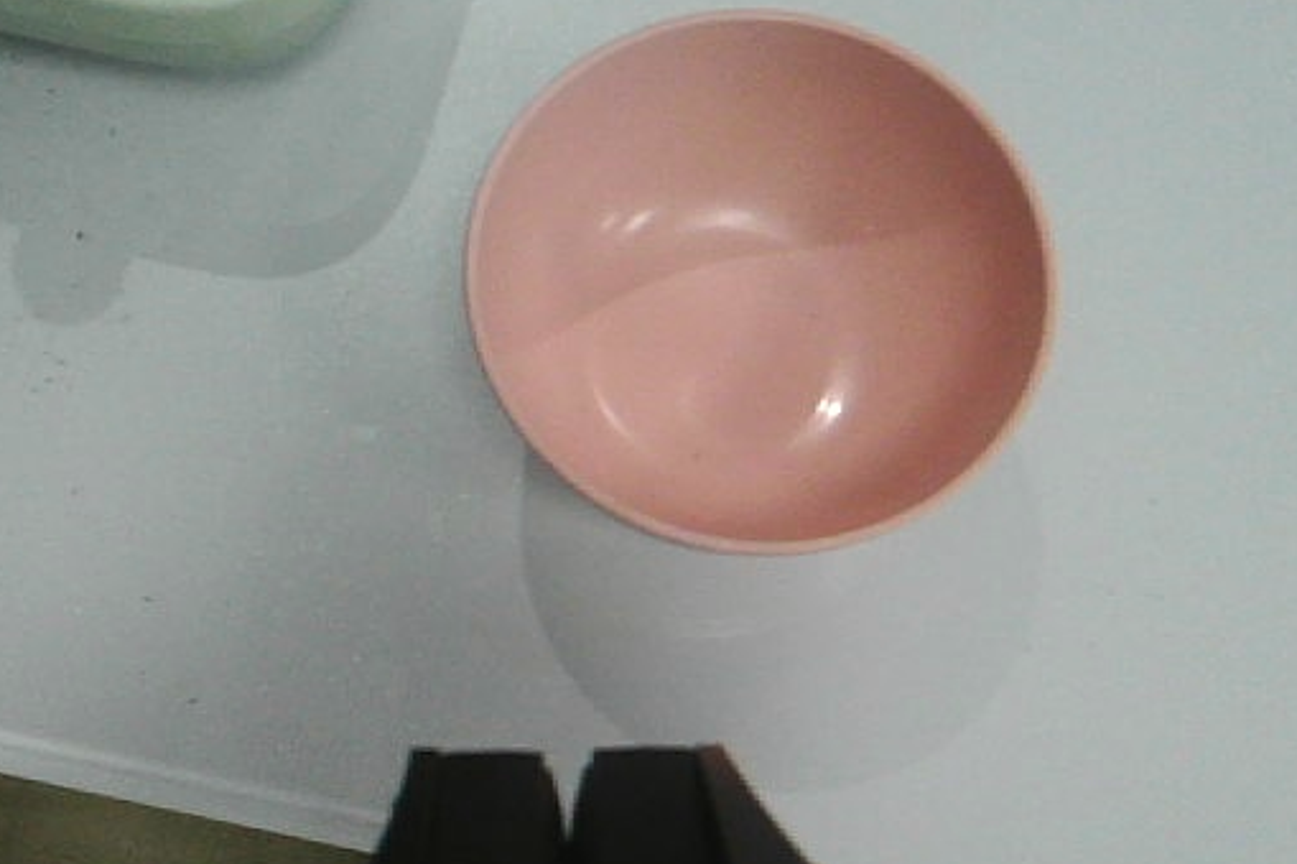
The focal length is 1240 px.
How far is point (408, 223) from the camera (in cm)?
35.4
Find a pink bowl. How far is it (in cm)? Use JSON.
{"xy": [760, 253], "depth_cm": 33.6}
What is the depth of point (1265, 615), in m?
0.324
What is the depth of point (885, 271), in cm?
32.7
